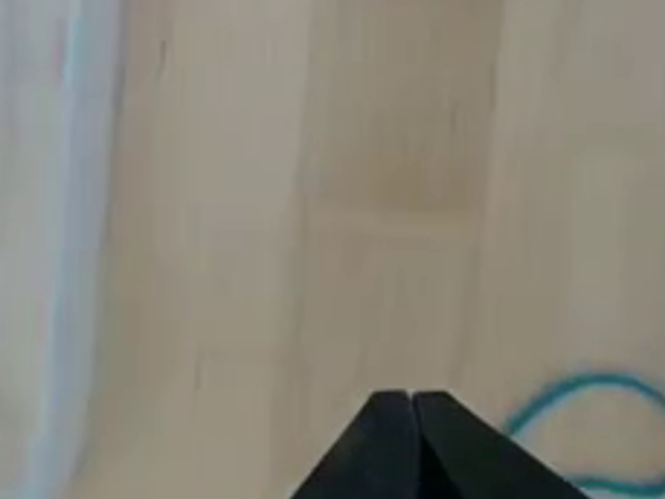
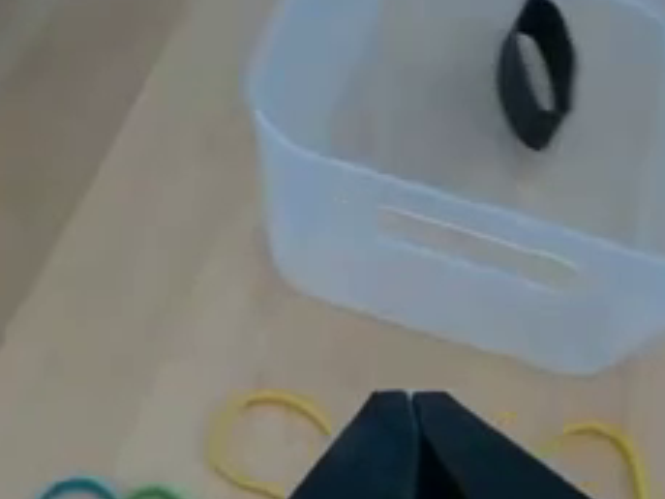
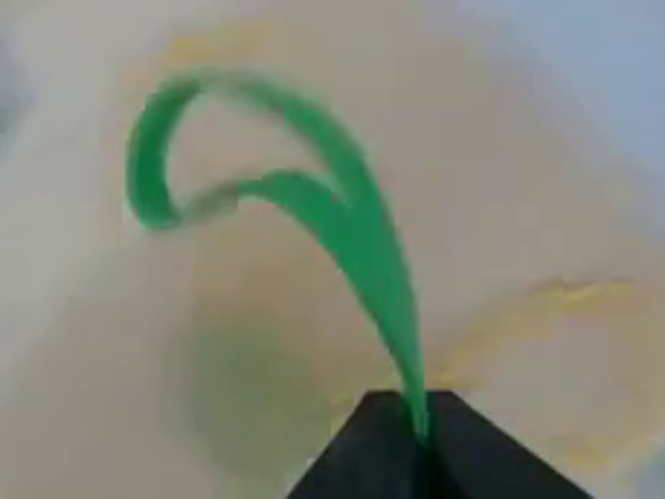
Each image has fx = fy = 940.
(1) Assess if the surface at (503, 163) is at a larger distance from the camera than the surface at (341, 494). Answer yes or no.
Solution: yes
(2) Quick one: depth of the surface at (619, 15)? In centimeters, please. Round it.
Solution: 21 centimetres
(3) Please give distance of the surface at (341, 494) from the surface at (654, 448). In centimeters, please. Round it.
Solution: 16 centimetres
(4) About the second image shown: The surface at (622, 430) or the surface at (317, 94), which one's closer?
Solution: the surface at (622, 430)
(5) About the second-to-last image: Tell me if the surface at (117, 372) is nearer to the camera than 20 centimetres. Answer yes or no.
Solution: no
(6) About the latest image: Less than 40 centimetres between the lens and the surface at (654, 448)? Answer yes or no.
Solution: yes
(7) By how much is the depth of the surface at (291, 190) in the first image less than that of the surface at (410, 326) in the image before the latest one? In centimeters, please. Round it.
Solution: 6 centimetres
